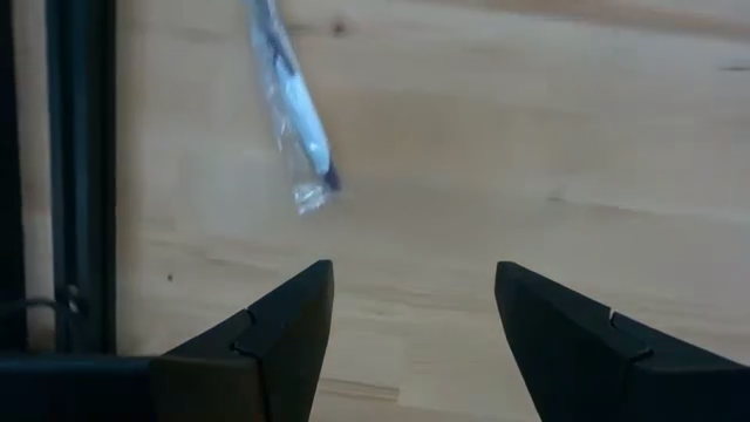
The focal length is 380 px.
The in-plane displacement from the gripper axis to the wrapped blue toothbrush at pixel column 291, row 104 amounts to 5.6 cm to the left and 4.1 cm up.
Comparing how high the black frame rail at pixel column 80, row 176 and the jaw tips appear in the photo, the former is higher.
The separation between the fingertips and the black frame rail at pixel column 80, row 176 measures 19.1 cm.
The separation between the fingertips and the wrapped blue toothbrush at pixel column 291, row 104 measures 12.8 cm.
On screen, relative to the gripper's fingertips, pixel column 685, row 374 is lower.
